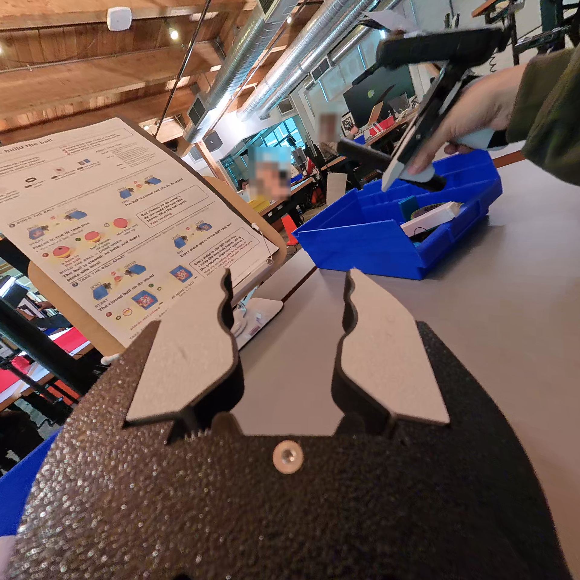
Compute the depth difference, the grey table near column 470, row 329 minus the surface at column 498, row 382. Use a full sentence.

With the surface at column 498, row 382 set to zero depth, the grey table near column 470, row 329 sits at 5.0 centimeters.

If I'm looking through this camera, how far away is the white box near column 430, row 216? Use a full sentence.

From the lens, the white box near column 430, row 216 is about 33.7 centimeters away.

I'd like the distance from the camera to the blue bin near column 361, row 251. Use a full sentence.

The range from the camera to the blue bin near column 361, row 251 is 39.4 centimeters.

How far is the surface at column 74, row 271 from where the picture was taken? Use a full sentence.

The surface at column 74, row 271 lies at roughly 33.4 centimeters from the camera.

